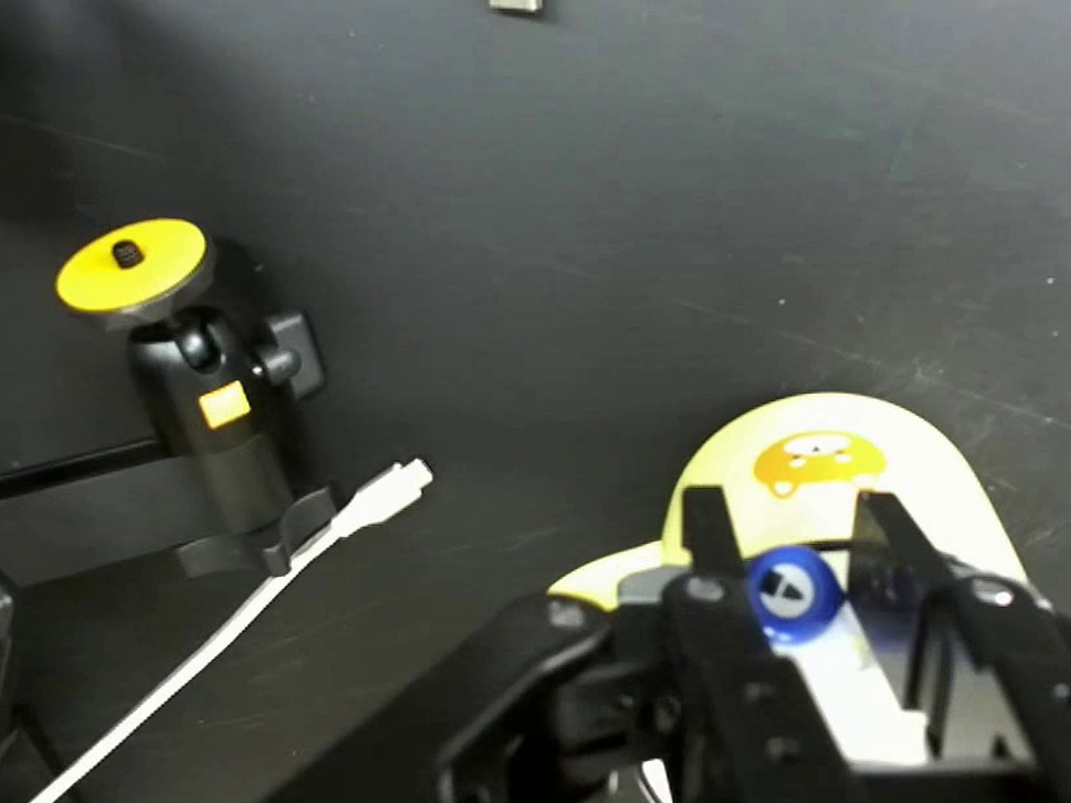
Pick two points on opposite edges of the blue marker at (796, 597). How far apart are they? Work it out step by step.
Actual size ≈ 1.7 cm
Opposite edges: (775, 549), (815, 639)
Apparent size = √((815 - 775)² + (639 - 549)²) = 98 px
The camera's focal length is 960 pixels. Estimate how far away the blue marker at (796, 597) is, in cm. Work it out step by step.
Distance from the camera = focal length · actual size / apparent size = 960 · 1.7 / 98 = 16.7 cm
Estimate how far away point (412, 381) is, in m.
0.270
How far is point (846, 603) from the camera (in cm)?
16.9
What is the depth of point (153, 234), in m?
0.229
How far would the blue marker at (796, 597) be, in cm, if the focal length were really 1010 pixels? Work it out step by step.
Distance from the camera = focal length · actual size / apparent size = 1010 · 1.7 / 98 = 17.5 cm
